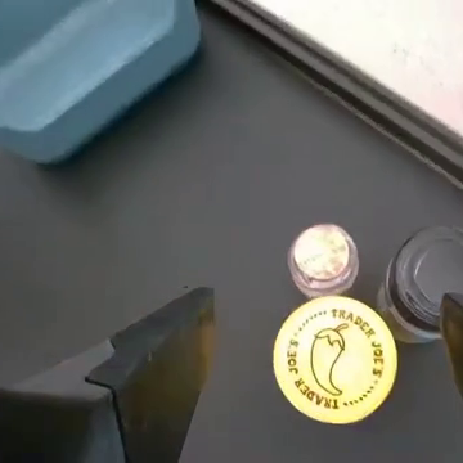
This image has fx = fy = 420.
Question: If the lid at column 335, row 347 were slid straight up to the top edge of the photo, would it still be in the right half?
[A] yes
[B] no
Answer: [A] yes

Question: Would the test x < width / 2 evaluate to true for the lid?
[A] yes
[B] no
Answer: [B] no

